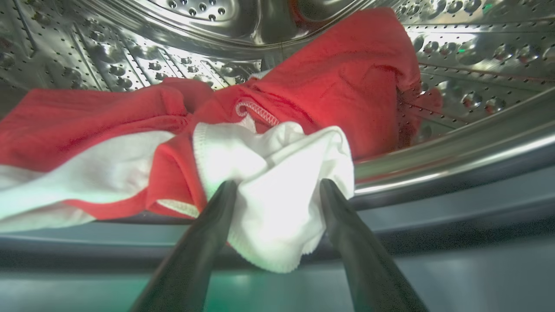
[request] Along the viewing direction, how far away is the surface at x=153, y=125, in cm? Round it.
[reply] 12 cm
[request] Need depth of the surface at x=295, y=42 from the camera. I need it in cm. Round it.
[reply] 31 cm
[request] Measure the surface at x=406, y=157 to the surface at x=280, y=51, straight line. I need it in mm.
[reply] 269 mm
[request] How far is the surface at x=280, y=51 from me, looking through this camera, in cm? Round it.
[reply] 32 cm
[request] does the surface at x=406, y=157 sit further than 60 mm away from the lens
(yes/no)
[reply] yes
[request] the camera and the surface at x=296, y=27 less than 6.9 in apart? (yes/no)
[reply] no
